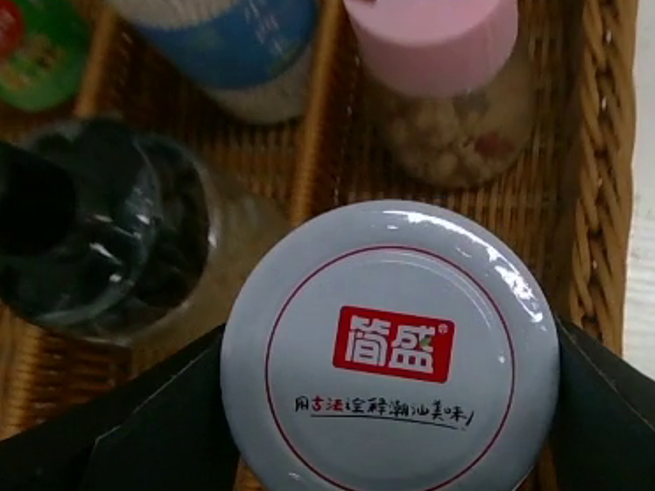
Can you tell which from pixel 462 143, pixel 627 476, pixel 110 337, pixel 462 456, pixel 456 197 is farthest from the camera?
pixel 456 197

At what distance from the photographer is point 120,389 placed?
0.11 meters

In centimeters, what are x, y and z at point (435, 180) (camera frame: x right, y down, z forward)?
(4.2, -2.5, 26.3)

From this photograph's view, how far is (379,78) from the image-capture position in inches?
7.91

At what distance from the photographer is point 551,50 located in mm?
275

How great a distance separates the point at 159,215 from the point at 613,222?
0.434ft

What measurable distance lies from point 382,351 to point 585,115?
136 mm

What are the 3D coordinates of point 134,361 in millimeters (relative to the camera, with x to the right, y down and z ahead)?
(-75, 46, 286)

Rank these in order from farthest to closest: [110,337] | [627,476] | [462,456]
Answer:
[110,337], [462,456], [627,476]

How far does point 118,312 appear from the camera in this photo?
182mm

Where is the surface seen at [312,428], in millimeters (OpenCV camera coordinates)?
(-2, 31, 118)

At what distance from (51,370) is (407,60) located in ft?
0.53

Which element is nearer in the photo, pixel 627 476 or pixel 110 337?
pixel 627 476

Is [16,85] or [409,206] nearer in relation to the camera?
[409,206]

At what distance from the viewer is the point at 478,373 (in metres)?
0.12

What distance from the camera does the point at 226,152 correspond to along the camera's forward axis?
301mm

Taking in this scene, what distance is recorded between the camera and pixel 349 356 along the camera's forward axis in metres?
0.12

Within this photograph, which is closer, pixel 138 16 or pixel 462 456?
pixel 462 456

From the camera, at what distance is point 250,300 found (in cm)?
12.4

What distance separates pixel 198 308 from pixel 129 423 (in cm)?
10.8

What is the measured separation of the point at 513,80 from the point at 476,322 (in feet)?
0.40

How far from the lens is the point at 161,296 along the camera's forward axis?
186 mm

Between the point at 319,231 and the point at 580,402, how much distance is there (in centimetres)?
5.2
